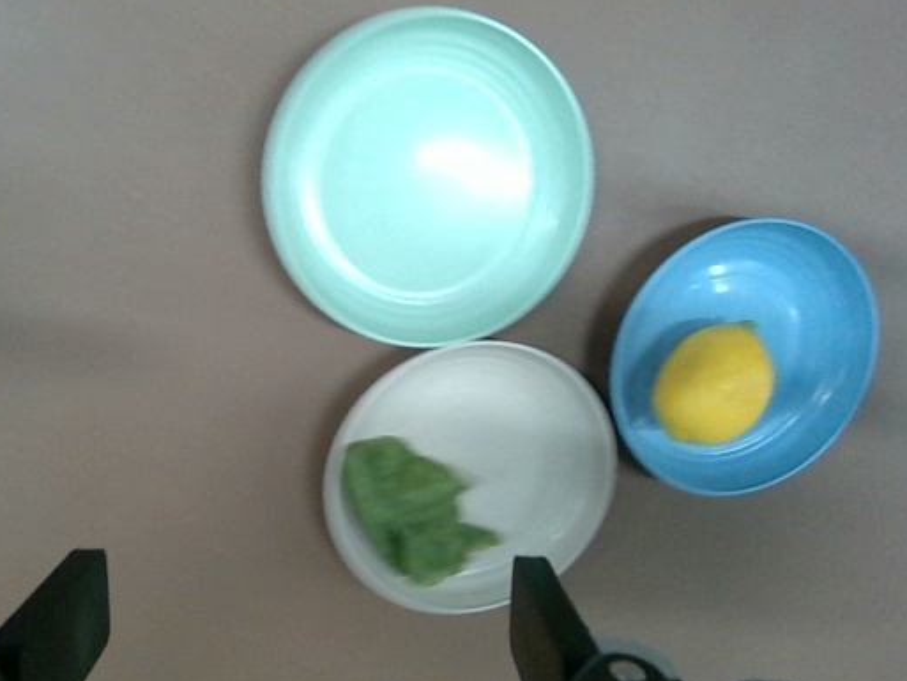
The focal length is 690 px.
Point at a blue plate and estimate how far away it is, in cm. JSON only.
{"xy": [775, 273], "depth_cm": 45.9}
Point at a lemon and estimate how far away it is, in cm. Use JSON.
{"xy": [711, 393], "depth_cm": 43.0}
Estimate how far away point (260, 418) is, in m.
0.453
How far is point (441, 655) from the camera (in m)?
0.514
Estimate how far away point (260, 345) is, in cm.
44.2
